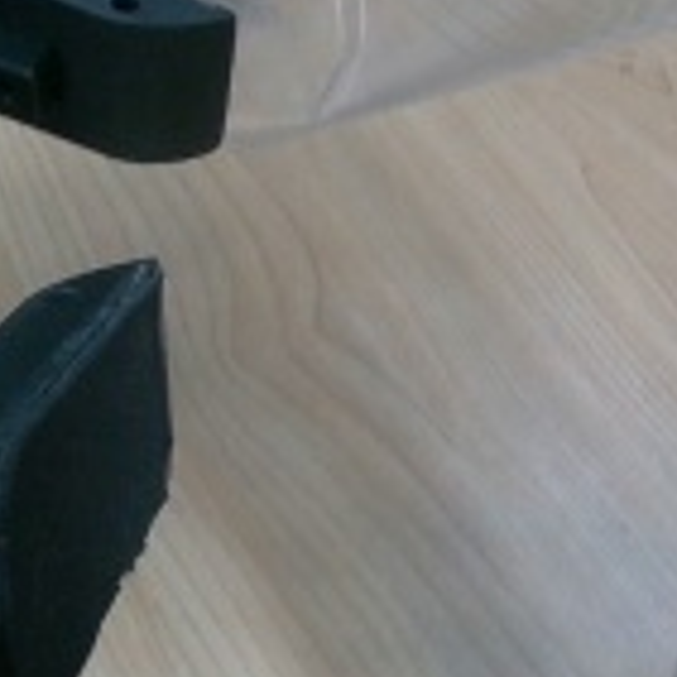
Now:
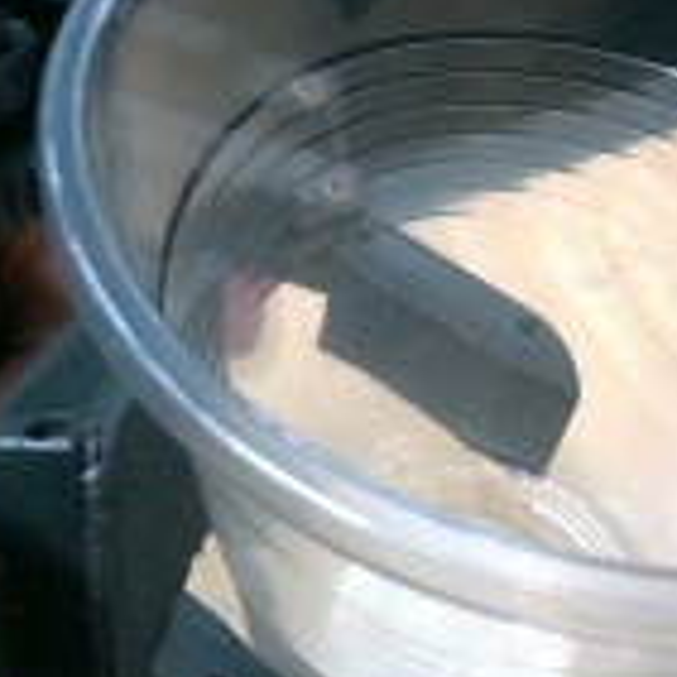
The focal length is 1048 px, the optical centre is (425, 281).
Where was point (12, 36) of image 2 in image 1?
out of view
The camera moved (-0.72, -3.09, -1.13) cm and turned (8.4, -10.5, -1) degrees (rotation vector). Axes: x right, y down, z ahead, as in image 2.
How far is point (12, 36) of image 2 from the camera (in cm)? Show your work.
Same point in image 1: out of view, so can't triangulate
Depth ≈ 15.9 cm
